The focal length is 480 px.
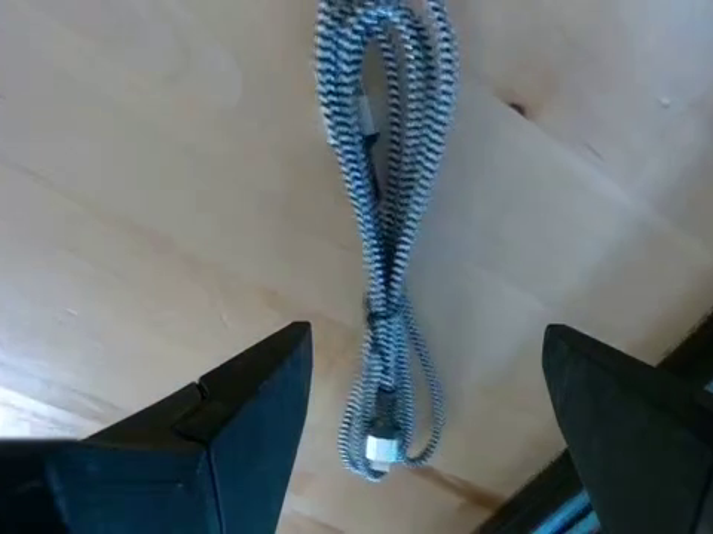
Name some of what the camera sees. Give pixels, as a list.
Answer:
- braided USB cable [385,223]

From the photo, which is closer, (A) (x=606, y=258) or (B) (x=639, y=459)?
(B) (x=639, y=459)

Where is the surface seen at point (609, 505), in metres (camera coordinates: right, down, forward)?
(0.044, 0.041, 0.079)

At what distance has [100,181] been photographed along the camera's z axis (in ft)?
0.489

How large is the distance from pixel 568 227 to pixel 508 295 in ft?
0.101

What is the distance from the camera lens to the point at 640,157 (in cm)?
14.5

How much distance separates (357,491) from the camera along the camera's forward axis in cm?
21.0

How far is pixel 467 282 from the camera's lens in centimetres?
16.4

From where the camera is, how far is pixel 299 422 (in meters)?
0.098

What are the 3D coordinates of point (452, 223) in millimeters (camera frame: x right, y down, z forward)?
(31, -14, 155)

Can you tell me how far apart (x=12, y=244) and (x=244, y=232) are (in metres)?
0.073

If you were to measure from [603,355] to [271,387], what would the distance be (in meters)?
0.060

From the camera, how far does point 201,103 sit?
139mm

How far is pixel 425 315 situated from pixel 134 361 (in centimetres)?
10.6

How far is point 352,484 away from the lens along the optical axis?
0.207m

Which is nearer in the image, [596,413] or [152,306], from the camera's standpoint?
[596,413]

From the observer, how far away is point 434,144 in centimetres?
12.9

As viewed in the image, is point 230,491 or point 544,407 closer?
point 230,491
